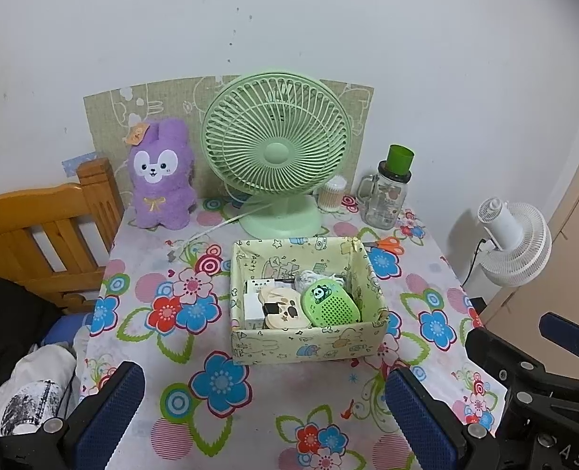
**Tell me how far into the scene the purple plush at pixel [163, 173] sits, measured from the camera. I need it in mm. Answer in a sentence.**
Relative to the camera, the purple plush at pixel [163, 173] sits at a depth of 501 mm.

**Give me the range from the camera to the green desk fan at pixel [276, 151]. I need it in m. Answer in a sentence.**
The distance from the camera to the green desk fan at pixel [276, 151] is 0.386 m.

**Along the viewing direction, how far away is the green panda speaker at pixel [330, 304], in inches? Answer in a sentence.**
The green panda speaker at pixel [330, 304] is at a depth of 15.6 in.

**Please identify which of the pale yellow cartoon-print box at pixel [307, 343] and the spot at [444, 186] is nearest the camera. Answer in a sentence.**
Depth-wise, of the pale yellow cartoon-print box at pixel [307, 343] and the spot at [444, 186], the nearer is the pale yellow cartoon-print box at pixel [307, 343].

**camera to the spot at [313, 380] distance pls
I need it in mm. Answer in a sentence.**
Measured from the camera, the spot at [313, 380] is 360 mm away.

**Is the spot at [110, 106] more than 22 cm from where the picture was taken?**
yes

